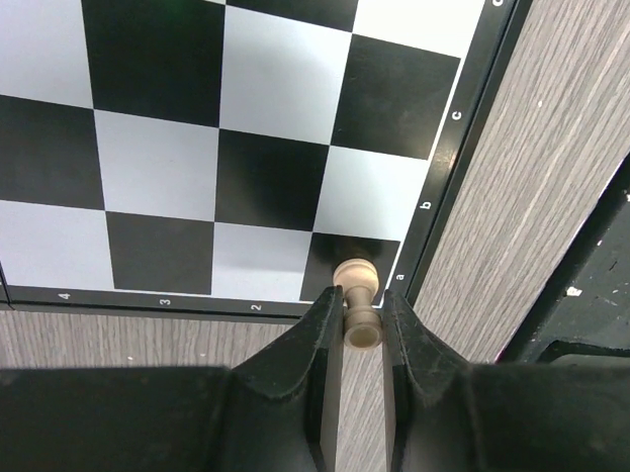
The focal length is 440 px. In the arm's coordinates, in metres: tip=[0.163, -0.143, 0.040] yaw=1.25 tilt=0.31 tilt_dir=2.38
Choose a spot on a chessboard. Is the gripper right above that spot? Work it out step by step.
Chessboard: pixel (202, 147)
Spot straight below the gripper: (358, 297)
Error right in the image ≈ -0.043 m
Error up in the image ≈ 0.051 m
Image right, in the arm's axes = (cos(yaw), sin(yaw)) = (cos(1.25), sin(1.25)) = (0.315, 0.949)
Image up, in the arm's axes = (-sin(yaw), cos(yaw)) = (-0.949, 0.315)
Move = error right × image right + error up × image up = -0.043 × (0.315, 0.949) + 0.051 × (-0.949, 0.315) = (-0.062, -0.025) m
New position = tip + move = (0.163, -0.143) + (-0.062, -0.025) = (0.101, -0.168) m
Length of the move = √((-0.062)² + (-0.025)²) = 0.067 m
Lined up (within 0.02 m)? 0.067 ≥ 0.02, so no
